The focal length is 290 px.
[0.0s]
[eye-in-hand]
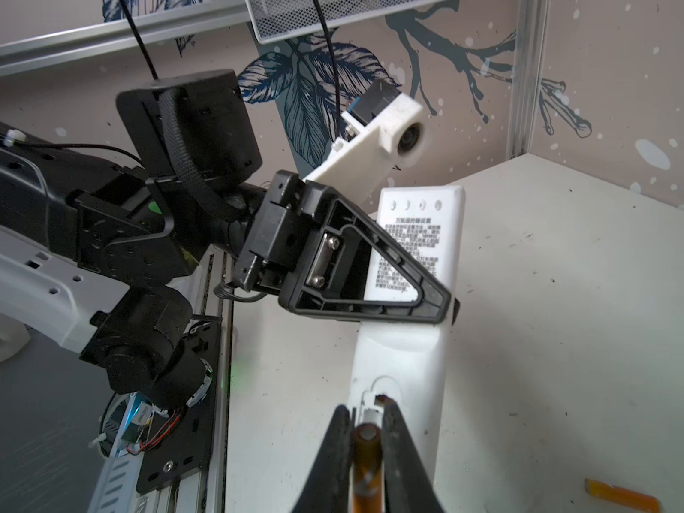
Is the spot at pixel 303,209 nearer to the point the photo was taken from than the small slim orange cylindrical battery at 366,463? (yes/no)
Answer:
No.
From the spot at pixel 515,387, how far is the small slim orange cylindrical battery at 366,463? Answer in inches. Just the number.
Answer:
10.8
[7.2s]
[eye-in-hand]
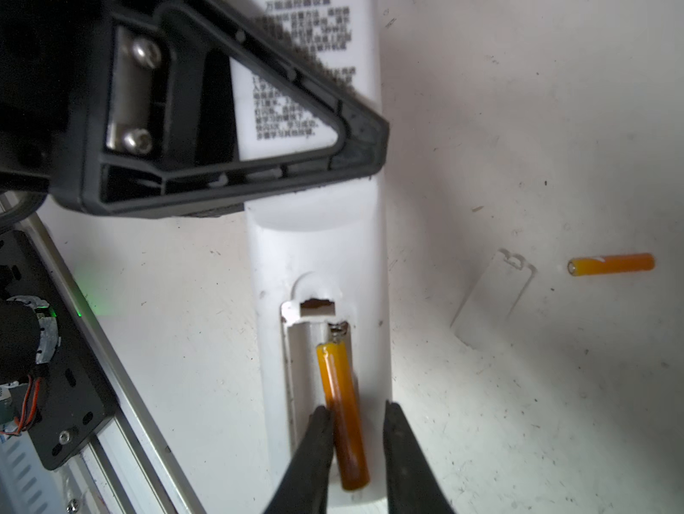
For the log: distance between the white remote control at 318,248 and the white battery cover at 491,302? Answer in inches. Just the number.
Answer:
5.7
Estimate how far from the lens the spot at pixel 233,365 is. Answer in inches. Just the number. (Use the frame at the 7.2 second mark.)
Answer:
9.0
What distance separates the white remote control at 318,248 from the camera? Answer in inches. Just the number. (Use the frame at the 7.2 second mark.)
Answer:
3.8
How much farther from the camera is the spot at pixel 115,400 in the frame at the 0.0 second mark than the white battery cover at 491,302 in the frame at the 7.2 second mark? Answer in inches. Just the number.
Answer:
8.9
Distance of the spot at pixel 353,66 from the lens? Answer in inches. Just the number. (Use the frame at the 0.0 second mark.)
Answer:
21.2
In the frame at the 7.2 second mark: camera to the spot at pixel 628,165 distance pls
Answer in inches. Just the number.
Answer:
6.9
